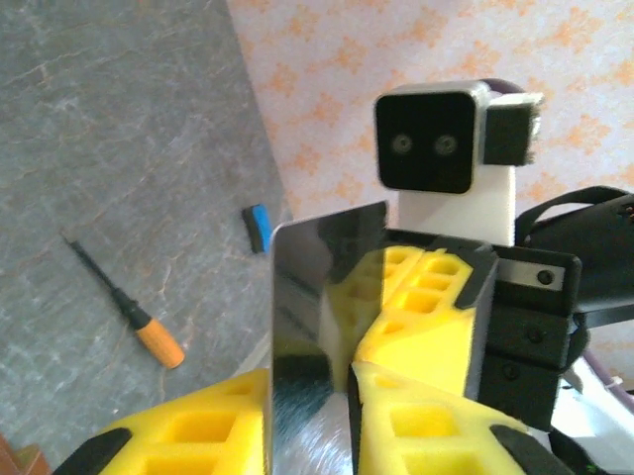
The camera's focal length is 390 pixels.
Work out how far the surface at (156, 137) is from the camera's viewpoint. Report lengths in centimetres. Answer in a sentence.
From where the picture was taken, the surface at (156, 137) is about 42.4 centimetres away.
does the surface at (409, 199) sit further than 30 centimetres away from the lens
No.
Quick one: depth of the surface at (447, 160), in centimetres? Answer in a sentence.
Along the camera's viewing axis, the surface at (447, 160) is 15.5 centimetres out.
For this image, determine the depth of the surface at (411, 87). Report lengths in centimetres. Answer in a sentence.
In camera coordinates, the surface at (411, 87) has a depth of 16.0 centimetres.
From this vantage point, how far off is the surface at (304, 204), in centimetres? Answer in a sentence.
The surface at (304, 204) sits 74.2 centimetres from the camera.
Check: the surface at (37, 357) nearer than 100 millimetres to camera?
No.
